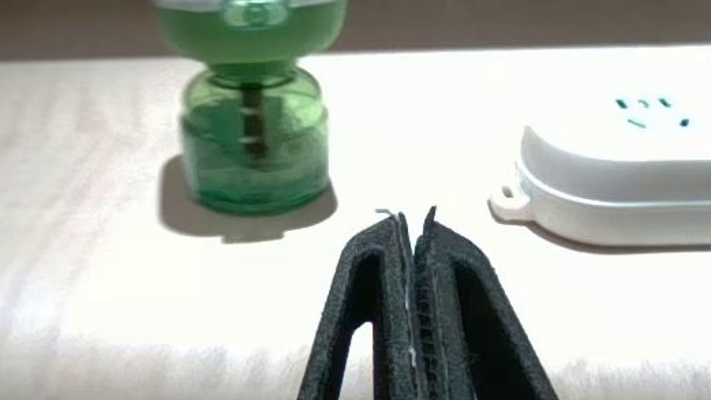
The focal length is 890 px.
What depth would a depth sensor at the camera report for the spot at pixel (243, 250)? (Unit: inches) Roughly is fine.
10

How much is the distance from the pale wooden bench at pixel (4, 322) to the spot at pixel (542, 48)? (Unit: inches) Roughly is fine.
10

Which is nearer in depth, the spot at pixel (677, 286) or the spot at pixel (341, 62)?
spot at pixel (677, 286)

